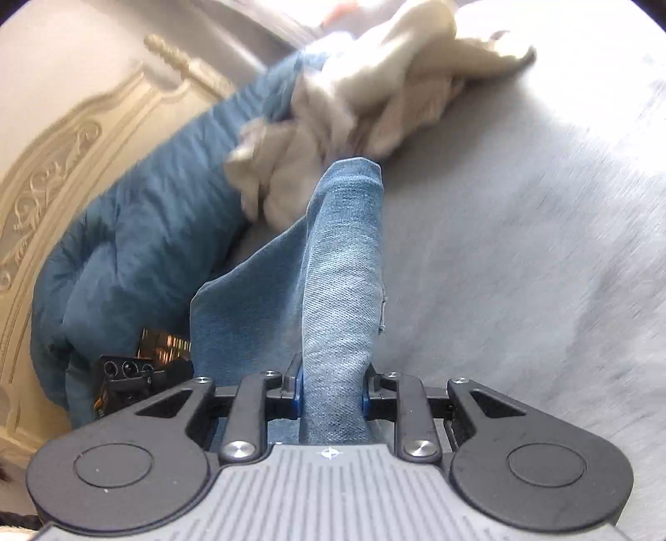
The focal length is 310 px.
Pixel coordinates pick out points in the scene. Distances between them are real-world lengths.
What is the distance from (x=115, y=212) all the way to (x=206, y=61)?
3.636ft

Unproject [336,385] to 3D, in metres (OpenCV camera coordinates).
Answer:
(0.002, 0.035, 0.108)

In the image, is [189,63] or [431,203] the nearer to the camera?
[431,203]

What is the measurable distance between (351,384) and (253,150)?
1.675 ft

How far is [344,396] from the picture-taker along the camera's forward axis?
0.106 metres

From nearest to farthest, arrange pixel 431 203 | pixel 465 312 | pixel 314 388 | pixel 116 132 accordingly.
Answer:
pixel 314 388 → pixel 465 312 → pixel 431 203 → pixel 116 132

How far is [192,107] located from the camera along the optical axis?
3.682 feet

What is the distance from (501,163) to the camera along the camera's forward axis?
0.288 m

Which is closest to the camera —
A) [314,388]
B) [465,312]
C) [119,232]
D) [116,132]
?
[314,388]

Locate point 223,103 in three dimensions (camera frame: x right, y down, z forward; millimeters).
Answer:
(-308, -525, 747)

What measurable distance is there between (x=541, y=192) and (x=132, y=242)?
70.1 cm

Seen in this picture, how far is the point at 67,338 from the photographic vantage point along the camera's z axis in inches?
18.44

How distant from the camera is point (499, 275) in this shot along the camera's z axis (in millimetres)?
244

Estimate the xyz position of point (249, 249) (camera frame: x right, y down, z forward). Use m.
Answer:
(-0.162, -0.073, 0.604)

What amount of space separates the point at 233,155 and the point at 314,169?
193mm

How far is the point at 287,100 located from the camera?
47.8 cm

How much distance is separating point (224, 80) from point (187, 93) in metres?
0.208

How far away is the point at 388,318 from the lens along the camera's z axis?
31.1cm

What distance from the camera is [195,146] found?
664 millimetres

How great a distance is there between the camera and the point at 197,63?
3.681 ft

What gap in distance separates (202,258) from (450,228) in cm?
51.9

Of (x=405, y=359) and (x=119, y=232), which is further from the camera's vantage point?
(x=119, y=232)
